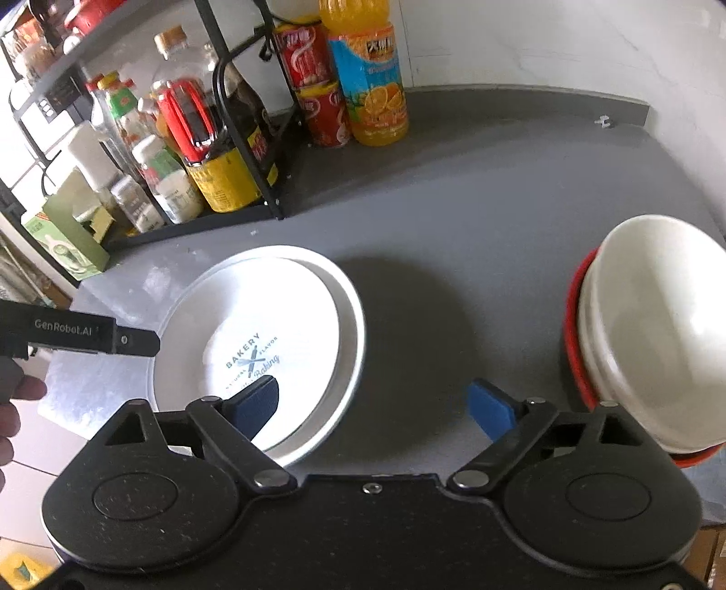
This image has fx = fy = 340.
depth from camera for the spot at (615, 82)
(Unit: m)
0.359 m.
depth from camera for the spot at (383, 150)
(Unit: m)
0.432 m.
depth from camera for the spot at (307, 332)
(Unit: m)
0.270 m.
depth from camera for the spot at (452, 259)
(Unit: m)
0.312 m.
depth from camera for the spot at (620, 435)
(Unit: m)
0.068 m.
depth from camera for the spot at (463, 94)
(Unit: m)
0.423 m.
